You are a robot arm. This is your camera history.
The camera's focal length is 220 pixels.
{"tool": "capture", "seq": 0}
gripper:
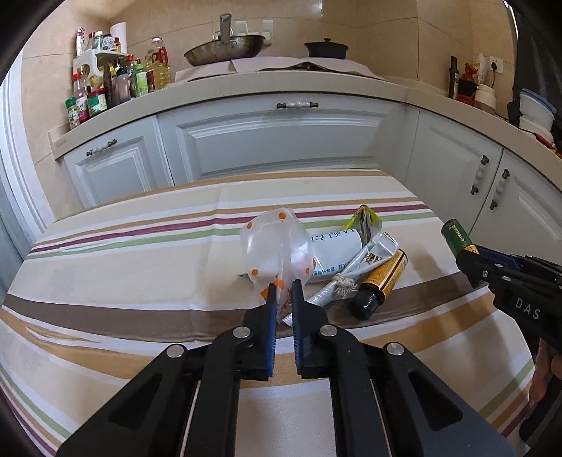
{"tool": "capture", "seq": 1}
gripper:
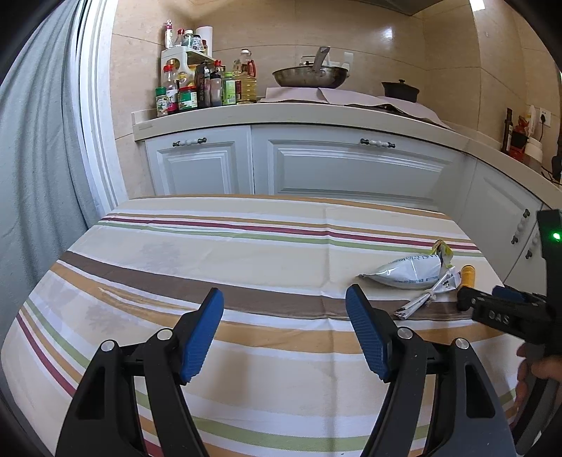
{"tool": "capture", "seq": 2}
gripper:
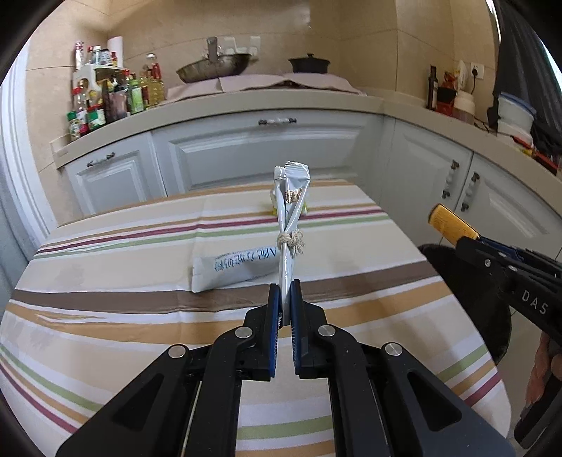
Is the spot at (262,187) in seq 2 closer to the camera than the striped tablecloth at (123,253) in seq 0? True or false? False
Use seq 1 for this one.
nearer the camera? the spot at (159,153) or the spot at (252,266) spot at (252,266)
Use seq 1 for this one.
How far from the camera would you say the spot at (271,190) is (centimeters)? 71.3
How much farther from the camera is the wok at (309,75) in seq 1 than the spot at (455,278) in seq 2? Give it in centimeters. 26.4
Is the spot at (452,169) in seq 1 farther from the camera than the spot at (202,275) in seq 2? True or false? True
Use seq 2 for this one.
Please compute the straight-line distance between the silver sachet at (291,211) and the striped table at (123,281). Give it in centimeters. 23.3
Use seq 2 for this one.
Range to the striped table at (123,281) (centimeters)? 21.3
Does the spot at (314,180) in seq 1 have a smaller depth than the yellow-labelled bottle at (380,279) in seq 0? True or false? False
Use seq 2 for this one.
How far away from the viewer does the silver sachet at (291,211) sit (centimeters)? 14.1
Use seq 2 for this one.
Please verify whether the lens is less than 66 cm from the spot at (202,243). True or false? True
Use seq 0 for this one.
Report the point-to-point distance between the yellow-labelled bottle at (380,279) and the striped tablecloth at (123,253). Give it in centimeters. 27.3
